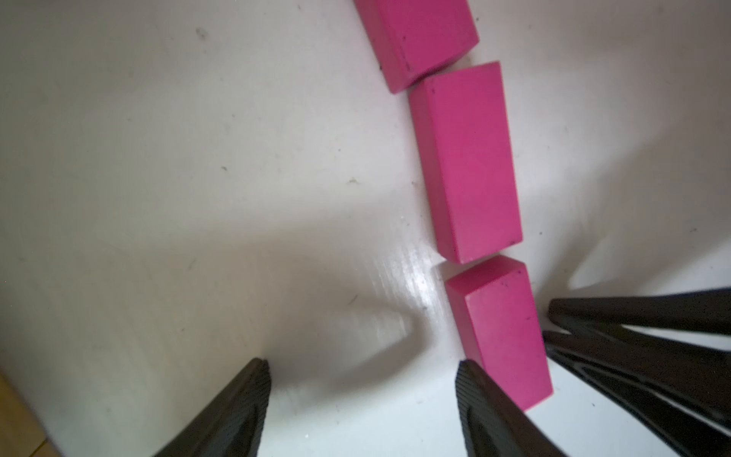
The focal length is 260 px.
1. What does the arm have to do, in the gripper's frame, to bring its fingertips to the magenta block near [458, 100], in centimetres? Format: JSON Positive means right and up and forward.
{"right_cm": 3.0, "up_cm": 8.5, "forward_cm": 2.8}
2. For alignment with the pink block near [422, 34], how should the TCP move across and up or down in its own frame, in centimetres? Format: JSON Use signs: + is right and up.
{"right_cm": 1.7, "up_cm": 10.2}
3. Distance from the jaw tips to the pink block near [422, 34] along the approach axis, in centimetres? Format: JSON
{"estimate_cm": 3.1}
